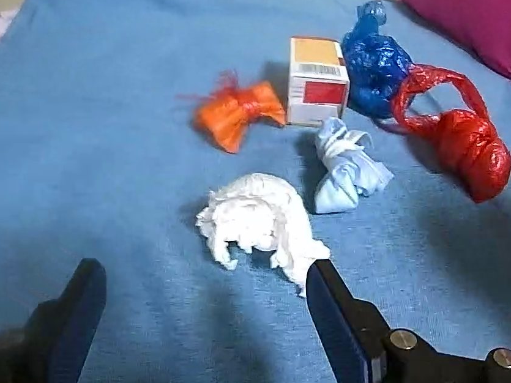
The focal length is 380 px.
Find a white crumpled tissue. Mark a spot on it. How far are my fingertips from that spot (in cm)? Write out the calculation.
Where the fingertips would meet: pixel (201, 265), depth ≈ 13.1 cm
White crumpled tissue: pixel (257, 227), depth ≈ 19.2 cm
Forward = object depth − fingertip depth = 19.2 − 13.1 = 6.1 cm
Right of the fingertips ≈ 2.9 cm
Down from the fingertips ≈ -0.4 cm
Straight-line distance = √(forward² + right² + down²) = √(6.1² + 2.9² + (-0.4)²) = 6.8 cm
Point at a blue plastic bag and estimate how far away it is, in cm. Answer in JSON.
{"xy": [376, 62], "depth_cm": 29.0}
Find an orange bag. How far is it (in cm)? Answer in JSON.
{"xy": [238, 114], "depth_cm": 28.9}
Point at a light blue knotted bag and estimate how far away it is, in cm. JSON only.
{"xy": [346, 172], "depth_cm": 22.5}
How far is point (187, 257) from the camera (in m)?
0.211
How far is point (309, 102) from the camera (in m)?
0.288
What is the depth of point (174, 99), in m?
0.331
